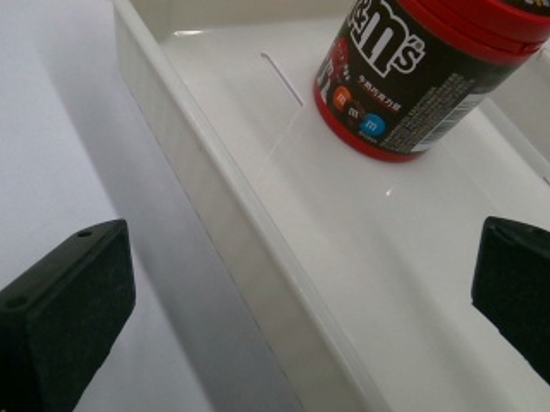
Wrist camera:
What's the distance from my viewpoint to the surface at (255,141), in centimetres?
About 15.1 centimetres from the camera.
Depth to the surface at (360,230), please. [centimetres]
Its depth is about 14.8 centimetres.
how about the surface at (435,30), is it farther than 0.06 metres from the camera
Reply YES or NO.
YES.
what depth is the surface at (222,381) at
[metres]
That's 0.107 metres.
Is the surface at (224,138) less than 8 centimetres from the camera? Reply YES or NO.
NO.
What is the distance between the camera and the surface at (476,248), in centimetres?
About 16.5 centimetres from the camera.
